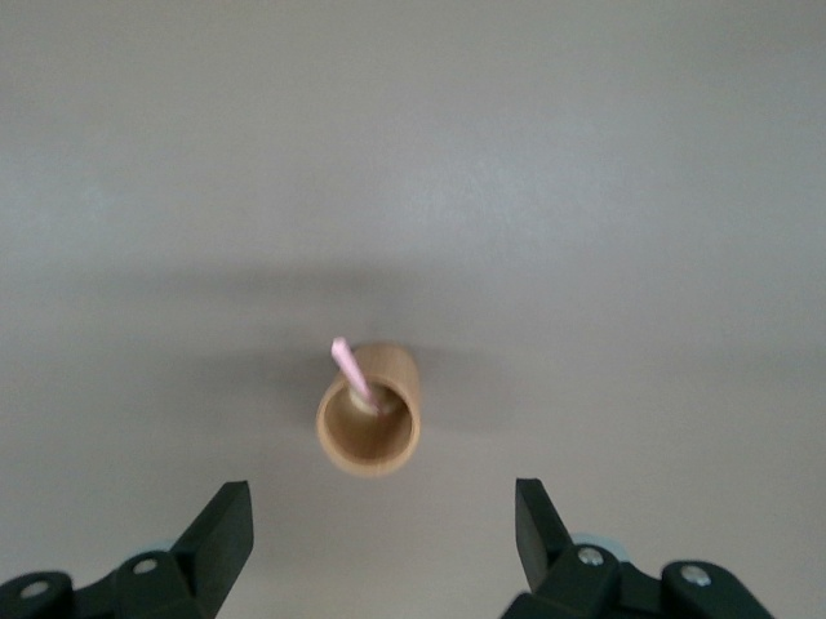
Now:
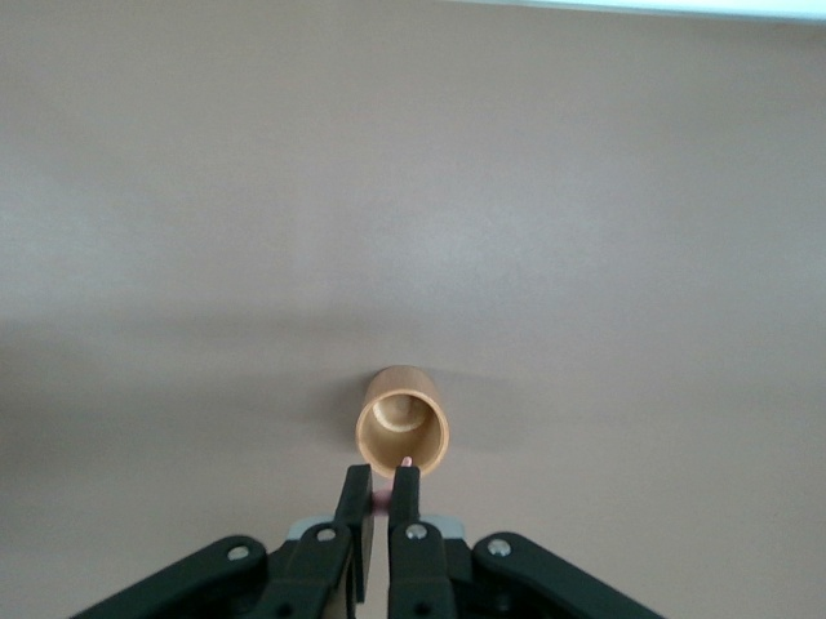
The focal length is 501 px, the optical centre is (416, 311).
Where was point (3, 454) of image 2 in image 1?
out of view
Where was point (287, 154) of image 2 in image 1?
[240, 103]
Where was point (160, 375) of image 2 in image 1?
[117, 355]
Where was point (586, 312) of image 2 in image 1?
[585, 281]
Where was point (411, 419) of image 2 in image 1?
[381, 406]
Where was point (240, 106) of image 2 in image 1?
[184, 48]
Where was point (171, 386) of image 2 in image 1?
[128, 366]
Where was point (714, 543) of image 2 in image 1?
[723, 531]
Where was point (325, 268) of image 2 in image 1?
[290, 235]
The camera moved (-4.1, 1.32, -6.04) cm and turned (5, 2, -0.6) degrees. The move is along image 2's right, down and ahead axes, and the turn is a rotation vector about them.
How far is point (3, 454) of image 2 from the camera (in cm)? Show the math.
Match in image 1: out of view, so can't triangulate
Depth ≈ 55.3 cm
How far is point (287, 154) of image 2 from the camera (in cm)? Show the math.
Match in image 1: (240, 103)
Lens distortion: small
Corrected for the turn = (240, 103) rotated by (-5, -2, 0.6) degrees = (228, 148)
Shift in x = 228 − 287 = -59 px
Pixels from centre = 228 − 416 = -188 px
Depth = (focal length × move right − pixels from centre × move ahead) / shift = (501 × (-4.1) − (-188) × (-6.04)) / (-59) = (-2054.1 − 1135.52) / (-59) = -3189.62 / (-59) = 54.1 cm
